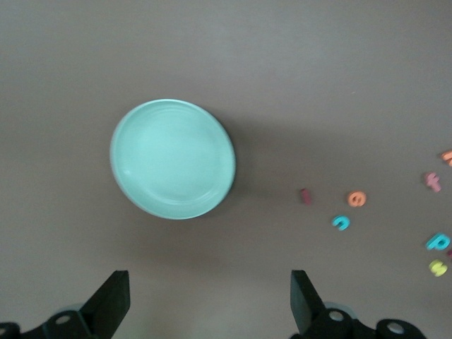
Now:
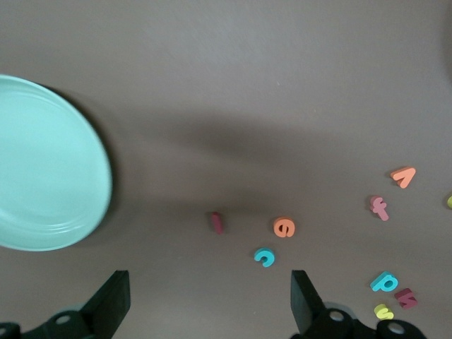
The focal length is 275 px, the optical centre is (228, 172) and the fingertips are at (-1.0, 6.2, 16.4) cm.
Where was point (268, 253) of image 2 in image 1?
[343, 219]
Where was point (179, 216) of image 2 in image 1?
[277, 193]
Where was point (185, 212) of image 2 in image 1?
[282, 189]
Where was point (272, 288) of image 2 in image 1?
[346, 247]
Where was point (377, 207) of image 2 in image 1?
[431, 181]
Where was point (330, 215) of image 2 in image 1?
[393, 189]
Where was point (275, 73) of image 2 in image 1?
[350, 84]
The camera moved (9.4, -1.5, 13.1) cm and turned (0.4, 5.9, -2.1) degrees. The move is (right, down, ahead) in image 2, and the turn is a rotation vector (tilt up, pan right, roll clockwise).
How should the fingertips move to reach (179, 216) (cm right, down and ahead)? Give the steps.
Match in image 1: (277, 193)
Lens distortion: small
Corrected for the turn = (277, 193) rotated by (-0.4, -5.9, 2.1) degrees = (247, 196)
Shift in x = 247 − 179 = 68 px
Pixels from centre = 247 − 228 = 19 px
Depth = (focal length × move right − pixels from centre × move ahead) ÷ shift = (275 × 9.4 − 19 × 13.1) ÷ 68 = (2585 − 248.9) ÷ 68 = 2336.1 ÷ 68 = 34.4 cm
Right of the camera = (x − centre x) × depth ÷ focal length = (179 − 228) × 34.4 ÷ 275 = -6.1 cm
Down from the camera = (y − centre y) × depth ÷ focal length = (216 − 172) × 34.4 ÷ 275 = 5.5 cm
Offset = (right, down, depth) − fingertips = (-6.1, 5.5, 34.4) − (-1.0, 6.2, 16.4) = (-5.1, -0.7, 18.0) cm
If I closed now, would that point be between the fingertips? no
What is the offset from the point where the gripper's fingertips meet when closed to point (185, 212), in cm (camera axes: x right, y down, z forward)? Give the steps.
Match in image 1: (282, 189)
Lens distortion: small
Corrected for the turn = (282, 189) rotated by (-0.4, -5.9, 2.1) degrees = (252, 192)
Shift in x = 252 − 185 = 67 px
Pixels from centre = 252 − 228 = 24 px
Depth = (focal length × move right − pixels from centre × move ahead) ÷ shift = (275 × 9.4 − 24 × 13.1) ÷ 67 = (2585 − 314.4) ÷ 67 = 2270.6 ÷ 67 = 33.9 cm
Right of the camera = (x − centre x) × depth ÷ focal length = (185 − 228) × 33.9 ÷ 275 = -5.3 cm
Down from the camera = (y − centre y) × depth ÷ focal length = (212 − 172) × 33.9 ÷ 275 = 4.9 cm
Offset = (right, down, depth) − fingertips = (-5.3, 4.9, 33.9) − (-1.0, 6.2, 16.4) = (-4.3, -1.3, 17.5) cm
If I closed now, would that point be between the fingertips? no
